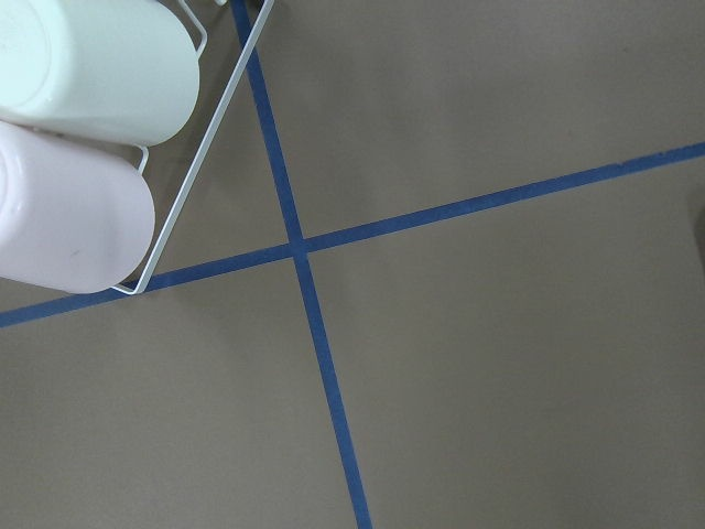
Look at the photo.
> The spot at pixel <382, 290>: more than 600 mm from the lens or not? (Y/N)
N
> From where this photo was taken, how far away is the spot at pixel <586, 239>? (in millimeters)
365
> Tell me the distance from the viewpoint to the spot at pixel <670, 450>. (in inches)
14.5
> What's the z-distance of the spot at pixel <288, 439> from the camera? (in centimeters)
36.1
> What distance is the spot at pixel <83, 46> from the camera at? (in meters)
0.207
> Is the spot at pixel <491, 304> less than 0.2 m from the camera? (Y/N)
N
